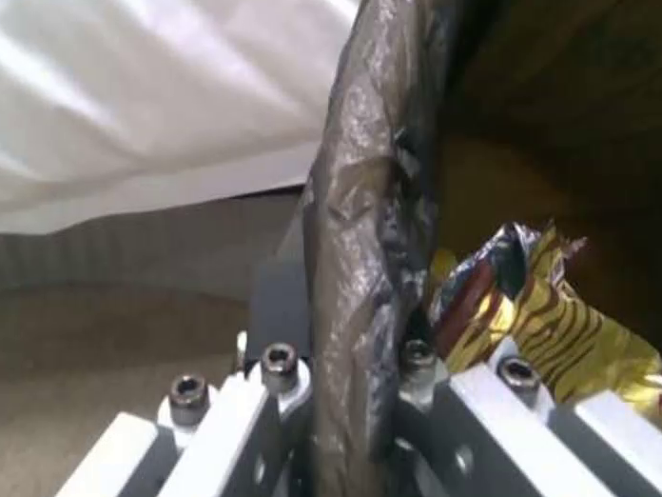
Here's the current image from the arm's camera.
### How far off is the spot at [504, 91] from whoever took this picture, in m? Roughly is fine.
around 0.21m

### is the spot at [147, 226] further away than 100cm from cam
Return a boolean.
false

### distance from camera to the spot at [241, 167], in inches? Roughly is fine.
around 16in

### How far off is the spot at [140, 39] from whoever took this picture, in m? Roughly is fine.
around 0.33m

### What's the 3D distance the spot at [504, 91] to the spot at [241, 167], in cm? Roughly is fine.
around 25cm

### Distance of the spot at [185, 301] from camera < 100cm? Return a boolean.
true

